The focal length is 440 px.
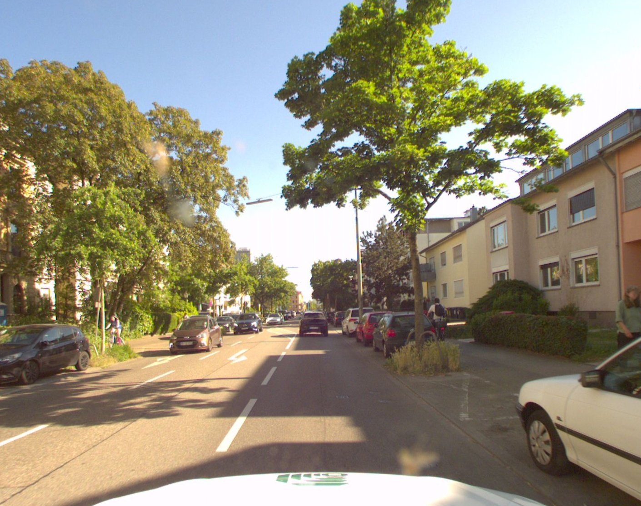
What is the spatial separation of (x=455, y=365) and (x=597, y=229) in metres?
15.3

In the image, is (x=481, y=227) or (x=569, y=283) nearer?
(x=569, y=283)

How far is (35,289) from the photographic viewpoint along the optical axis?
30359mm

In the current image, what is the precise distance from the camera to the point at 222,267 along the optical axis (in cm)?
3035

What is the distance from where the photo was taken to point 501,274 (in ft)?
102

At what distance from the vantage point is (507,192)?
10026 millimetres

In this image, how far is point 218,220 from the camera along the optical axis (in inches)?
1159

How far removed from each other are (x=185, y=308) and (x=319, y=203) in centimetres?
3595

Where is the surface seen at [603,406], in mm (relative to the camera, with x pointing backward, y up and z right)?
(-3093, -1083, 2008)

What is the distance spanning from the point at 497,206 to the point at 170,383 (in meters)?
25.5

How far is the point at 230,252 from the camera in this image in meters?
29.2

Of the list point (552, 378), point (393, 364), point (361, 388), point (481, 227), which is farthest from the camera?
point (481, 227)

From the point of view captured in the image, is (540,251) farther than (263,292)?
No

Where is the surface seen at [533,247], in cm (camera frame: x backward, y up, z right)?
(-2737, 23, 1285)

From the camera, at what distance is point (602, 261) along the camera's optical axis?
68.9 ft

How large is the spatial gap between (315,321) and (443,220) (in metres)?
36.8

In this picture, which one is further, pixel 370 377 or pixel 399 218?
pixel 399 218

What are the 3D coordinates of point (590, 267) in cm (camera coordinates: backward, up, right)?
(-2414, -88, 1444)

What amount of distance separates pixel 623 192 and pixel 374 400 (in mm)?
18068

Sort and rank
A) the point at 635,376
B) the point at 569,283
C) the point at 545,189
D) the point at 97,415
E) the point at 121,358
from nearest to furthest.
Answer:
the point at 635,376 → the point at 97,415 → the point at 545,189 → the point at 121,358 → the point at 569,283

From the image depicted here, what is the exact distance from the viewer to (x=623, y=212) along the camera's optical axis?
64.7ft

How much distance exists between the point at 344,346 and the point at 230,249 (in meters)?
12.0

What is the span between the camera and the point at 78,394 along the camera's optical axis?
28.8ft
